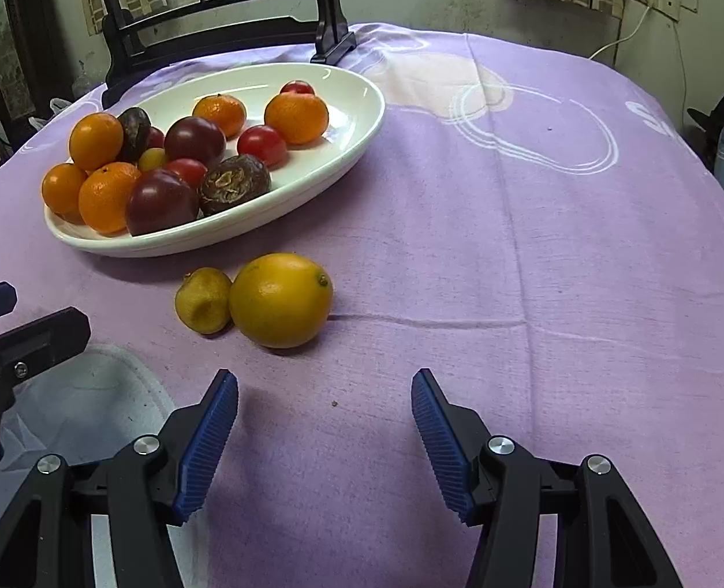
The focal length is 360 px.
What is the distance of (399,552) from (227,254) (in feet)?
0.515

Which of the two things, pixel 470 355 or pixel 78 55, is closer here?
pixel 470 355

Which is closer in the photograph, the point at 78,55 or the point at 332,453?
the point at 332,453

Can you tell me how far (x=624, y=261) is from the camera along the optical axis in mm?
160

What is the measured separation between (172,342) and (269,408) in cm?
5.7

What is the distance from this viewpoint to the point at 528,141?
0.227 meters

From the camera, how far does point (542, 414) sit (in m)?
0.121

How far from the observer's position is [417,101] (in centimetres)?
26.8

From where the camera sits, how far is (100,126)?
0.152m

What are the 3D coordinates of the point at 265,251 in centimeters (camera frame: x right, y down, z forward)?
(-4.8, -2.1, 17.5)

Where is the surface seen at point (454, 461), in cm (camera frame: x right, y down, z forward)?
(2.3, 4.1, 7.9)

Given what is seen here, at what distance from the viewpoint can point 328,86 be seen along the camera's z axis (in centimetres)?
25.8

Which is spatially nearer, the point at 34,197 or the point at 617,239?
the point at 617,239

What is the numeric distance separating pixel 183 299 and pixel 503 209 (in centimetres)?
17.2

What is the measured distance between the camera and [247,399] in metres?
0.130

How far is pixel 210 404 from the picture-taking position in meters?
0.093

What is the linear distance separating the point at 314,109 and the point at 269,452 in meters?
0.199
